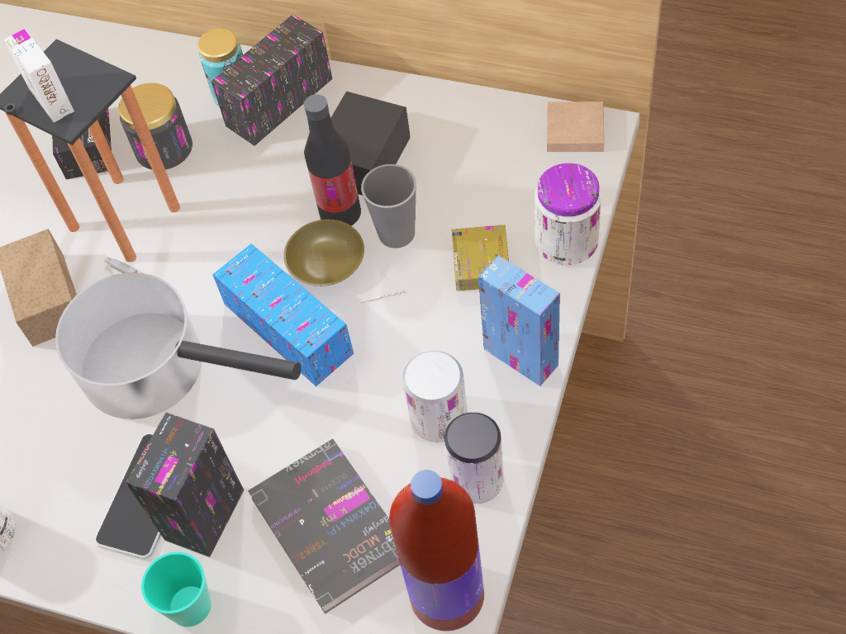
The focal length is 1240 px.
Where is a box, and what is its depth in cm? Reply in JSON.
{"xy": [476, 253], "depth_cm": 167.8}
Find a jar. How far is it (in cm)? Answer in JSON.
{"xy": [159, 125], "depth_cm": 176.0}
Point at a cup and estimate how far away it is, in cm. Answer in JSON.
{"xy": [177, 589], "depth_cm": 147.5}
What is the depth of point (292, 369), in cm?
149.0
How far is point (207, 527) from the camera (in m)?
1.469
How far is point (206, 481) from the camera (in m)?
1.428
